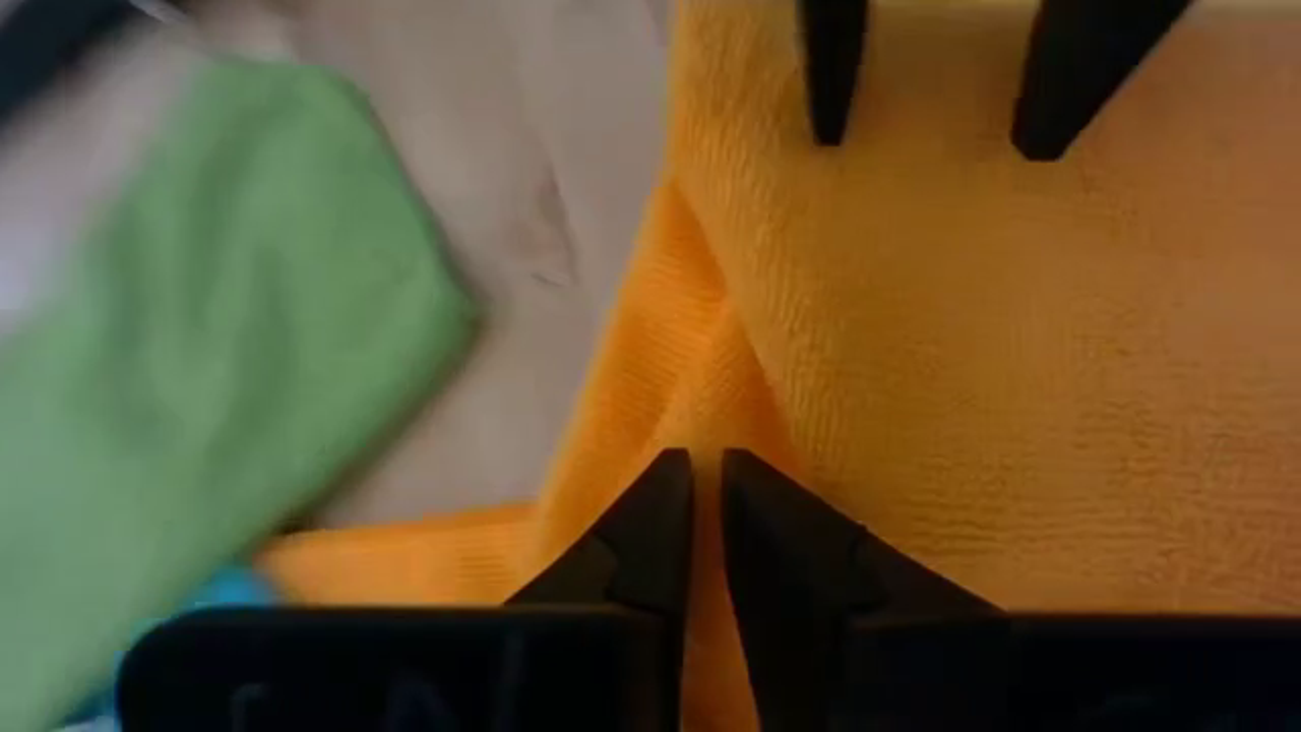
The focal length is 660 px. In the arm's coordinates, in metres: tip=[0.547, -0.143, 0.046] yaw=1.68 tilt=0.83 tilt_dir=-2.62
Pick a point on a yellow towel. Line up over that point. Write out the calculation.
Yellow towel: at (978, 328)
Going straight down, the gripper lands at: (763, 515)
Error right in the picture ≈ 0.046 m
Error up in the picture ≈ 0.030 m
Picture right, in the arm's axes = (cos(yaw), sin(yaw)) = (cos(1.68), sin(1.68)) = (-0.109, 0.994)
Picture up, in the arm's axes = (-sin(yaw), cos(yaw)) = (-0.994, -0.109)
Move = error right × picture right + error up × picture up = 0.046 × (-0.109, 0.994) + 0.030 × (-0.994, -0.109) = (-0.035, 0.042) m
Target = tip + move = (0.547, -0.143) + (-0.035, 0.042) = (0.512, -0.101) m
Length of the move = √((-0.035)² + 0.042²) = 0.055 m
Lined up already (within 0.02 m)? 0.055 ≥ 0.02, so no
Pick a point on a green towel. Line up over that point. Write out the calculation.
Green towel: at (251, 328)
Going straight down, the gripper lands at: (763, 515)
Error right in the picture ≈ -0.168 m
Error up in the picture ≈ 0.074 m
Picture right, in the arm's axes = (cos(yaw), sin(yaw)) = (cos(1.68), sin(1.68)) = (-0.109, 0.994)
Picture up, in the arm's axes = (-sin(yaw), cos(yaw)) = (-0.994, -0.109)
Move = error right × picture right + error up × picture up = -0.168 × (-0.109, 0.994) + 0.074 × (-0.994, -0.109) = (-0.055, -0.175) m
Target = tip + move = (0.547, -0.143) + (-0.055, -0.175) = (0.492, -0.318) m
Length of the move = √((-0.055)² + (-0.175)²) = 0.183 m
Lined up already (within 0.02 m)? 0.183 ≥ 0.02, so no
